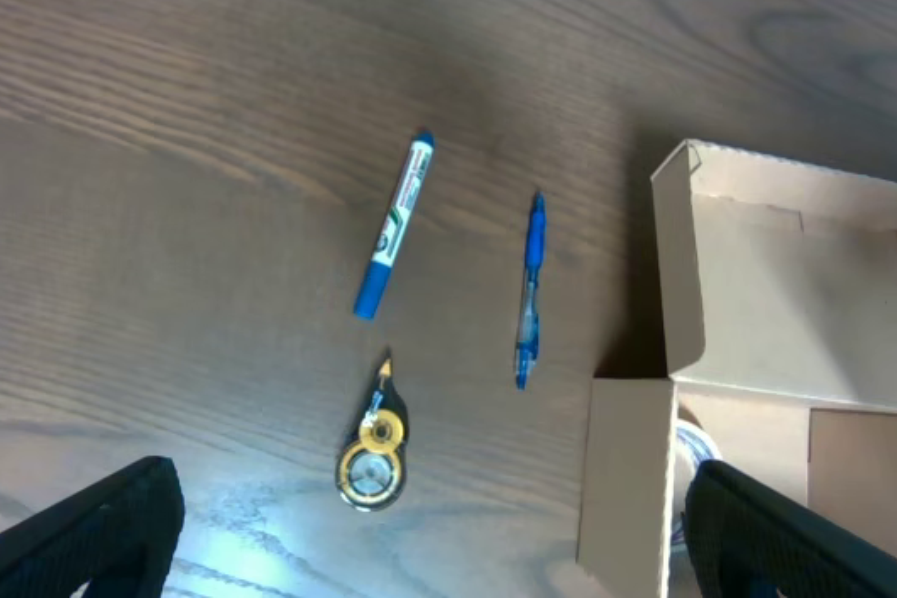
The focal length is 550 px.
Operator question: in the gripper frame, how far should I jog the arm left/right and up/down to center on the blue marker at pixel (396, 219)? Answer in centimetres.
2.2 cm left, 5.0 cm down
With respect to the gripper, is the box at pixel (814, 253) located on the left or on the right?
Right
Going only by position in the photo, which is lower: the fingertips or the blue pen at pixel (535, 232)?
The fingertips
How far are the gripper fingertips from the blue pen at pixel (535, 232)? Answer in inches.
About 13.1 in
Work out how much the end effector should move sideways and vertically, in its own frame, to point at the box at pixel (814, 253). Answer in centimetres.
24.5 cm right, 5.7 cm down
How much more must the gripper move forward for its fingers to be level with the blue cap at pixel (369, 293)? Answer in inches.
About 10.5 in
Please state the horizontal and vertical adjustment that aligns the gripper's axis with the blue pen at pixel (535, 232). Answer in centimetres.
7.9 cm right, 6.7 cm down
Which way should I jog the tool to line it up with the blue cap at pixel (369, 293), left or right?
Left
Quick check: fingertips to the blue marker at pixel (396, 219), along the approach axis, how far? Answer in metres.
About 0.296 m
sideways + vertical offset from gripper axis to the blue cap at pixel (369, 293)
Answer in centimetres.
4.0 cm left, 9.3 cm down
